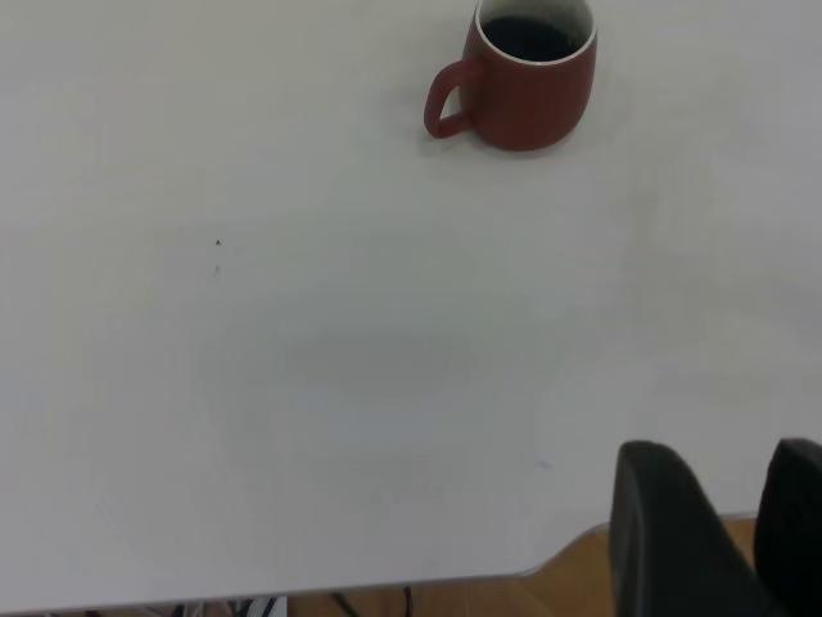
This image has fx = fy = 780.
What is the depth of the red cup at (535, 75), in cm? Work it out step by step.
Actual size ≈ 10.8 cm
Edge pixels: (437, 75), (594, 75)
Size in pixels = 594 − 437 = 157 px
Depth = focal length × actual size ÷ size in pixels = 780 × 10.8 ÷ 157 = 53.7 cm
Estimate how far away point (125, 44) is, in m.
0.629
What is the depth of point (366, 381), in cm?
50.4
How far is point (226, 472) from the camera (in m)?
0.478
